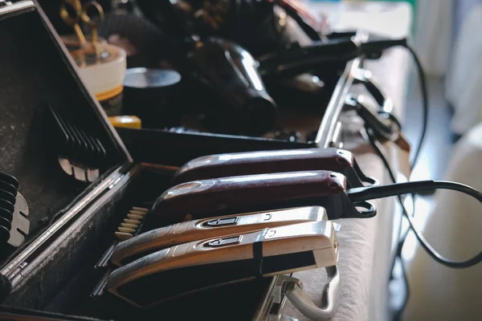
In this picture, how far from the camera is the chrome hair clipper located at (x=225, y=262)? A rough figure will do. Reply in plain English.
It's about 484 mm away.
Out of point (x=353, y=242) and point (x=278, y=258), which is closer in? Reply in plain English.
Point (x=278, y=258).
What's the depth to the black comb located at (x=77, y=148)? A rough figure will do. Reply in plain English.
I'd estimate 598 mm.
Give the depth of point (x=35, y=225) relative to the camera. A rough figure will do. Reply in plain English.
I'd estimate 544 mm.
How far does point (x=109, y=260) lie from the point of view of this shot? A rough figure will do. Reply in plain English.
Somewhere near 528 mm.
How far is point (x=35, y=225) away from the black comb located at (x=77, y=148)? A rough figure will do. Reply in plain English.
I'd say 78 mm.
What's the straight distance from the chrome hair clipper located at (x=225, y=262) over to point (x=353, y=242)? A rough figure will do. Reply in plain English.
~159 mm
